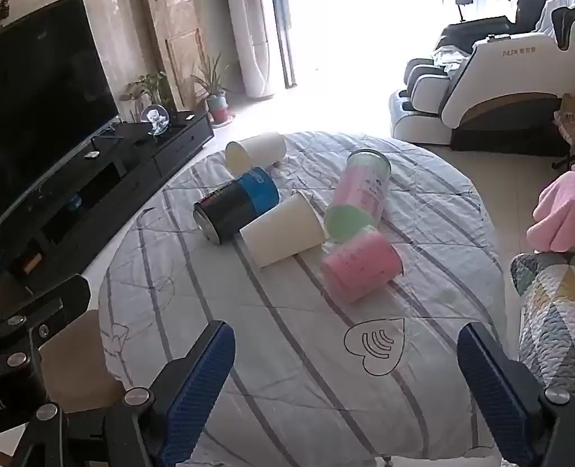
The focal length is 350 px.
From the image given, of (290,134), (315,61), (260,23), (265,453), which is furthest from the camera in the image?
(315,61)

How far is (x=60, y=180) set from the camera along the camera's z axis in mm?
1546

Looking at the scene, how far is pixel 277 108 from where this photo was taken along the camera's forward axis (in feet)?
8.404

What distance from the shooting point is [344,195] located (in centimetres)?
42.6

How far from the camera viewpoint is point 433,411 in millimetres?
274

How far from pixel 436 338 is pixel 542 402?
0.270 metres

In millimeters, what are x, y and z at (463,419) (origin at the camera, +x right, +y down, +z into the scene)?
(169, 190, 279)

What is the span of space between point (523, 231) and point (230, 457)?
1469mm

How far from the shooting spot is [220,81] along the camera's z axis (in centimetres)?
251.8

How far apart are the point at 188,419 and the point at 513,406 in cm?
8.4

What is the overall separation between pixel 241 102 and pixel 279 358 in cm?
276.1

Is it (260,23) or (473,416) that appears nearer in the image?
(473,416)

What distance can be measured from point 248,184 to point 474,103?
5.165 ft

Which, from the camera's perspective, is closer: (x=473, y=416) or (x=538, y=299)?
(x=473, y=416)

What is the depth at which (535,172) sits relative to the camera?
153.8cm

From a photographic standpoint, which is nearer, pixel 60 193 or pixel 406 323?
pixel 406 323

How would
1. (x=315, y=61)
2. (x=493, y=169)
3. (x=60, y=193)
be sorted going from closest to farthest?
1. (x=60, y=193)
2. (x=493, y=169)
3. (x=315, y=61)

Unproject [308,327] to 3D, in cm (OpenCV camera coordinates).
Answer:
(2.0, 9.8, 35.1)

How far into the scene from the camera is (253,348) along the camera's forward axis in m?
0.343

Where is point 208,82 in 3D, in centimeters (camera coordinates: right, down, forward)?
(-63.2, -113.7, 242.7)

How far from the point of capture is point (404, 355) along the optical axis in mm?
304

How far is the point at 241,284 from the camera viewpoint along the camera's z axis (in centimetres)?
41.2

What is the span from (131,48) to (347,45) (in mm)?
1906
